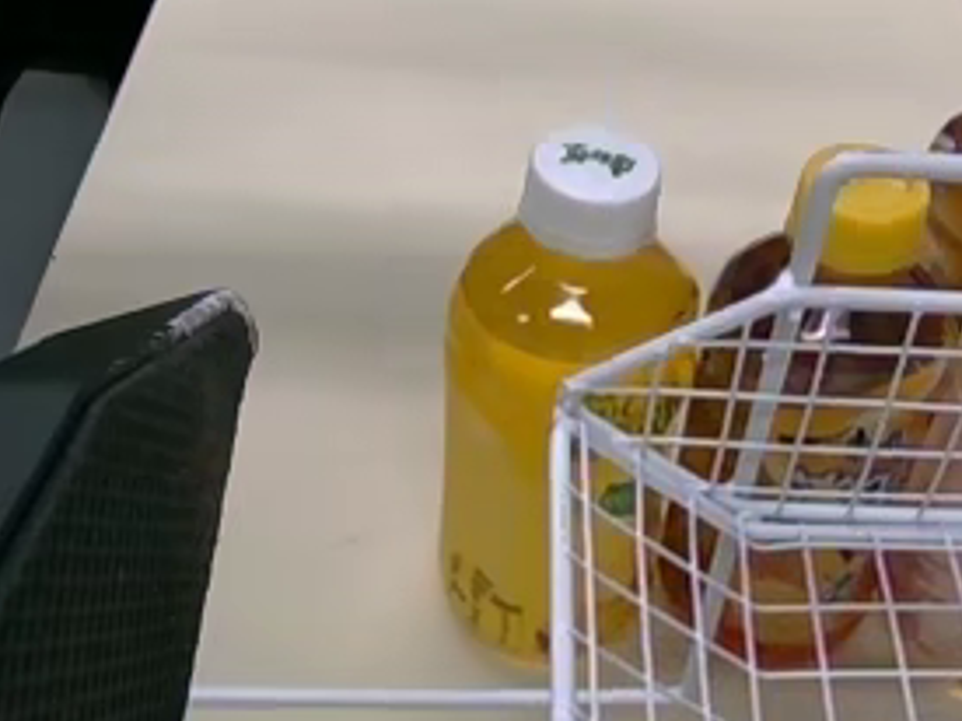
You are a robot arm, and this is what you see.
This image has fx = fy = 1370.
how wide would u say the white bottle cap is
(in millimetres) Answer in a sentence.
To fit around the white bottle cap, the fingers should spread 29 mm.
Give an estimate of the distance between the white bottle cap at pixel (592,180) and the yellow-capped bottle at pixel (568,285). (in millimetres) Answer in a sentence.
The distance of the white bottle cap at pixel (592,180) from the yellow-capped bottle at pixel (568,285) is about 25 mm.
